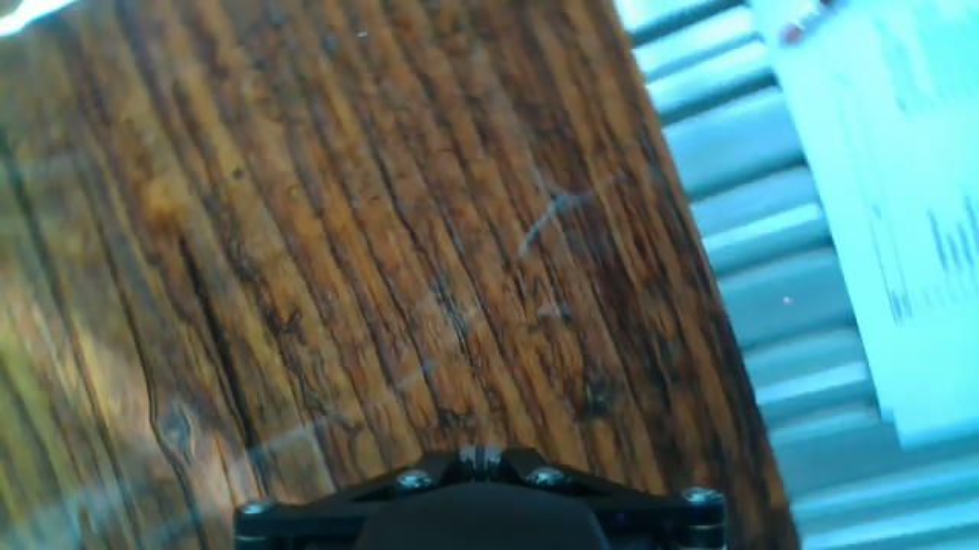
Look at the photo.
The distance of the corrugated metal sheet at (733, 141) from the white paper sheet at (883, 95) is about 6.5 centimetres.
